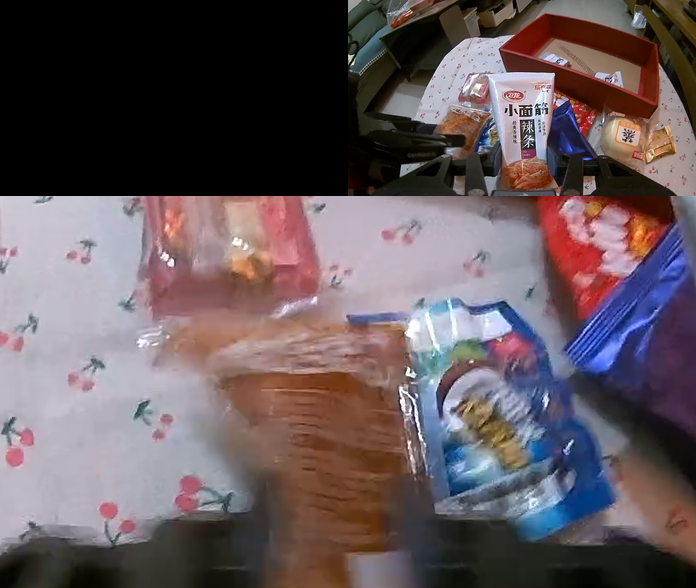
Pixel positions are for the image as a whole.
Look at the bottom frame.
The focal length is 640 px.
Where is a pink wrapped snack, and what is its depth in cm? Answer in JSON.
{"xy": [224, 225], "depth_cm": 21.8}
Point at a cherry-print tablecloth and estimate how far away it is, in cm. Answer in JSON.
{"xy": [2, 242], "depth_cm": 23.0}
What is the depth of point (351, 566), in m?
0.124
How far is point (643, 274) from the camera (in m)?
0.231
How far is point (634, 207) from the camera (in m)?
0.278
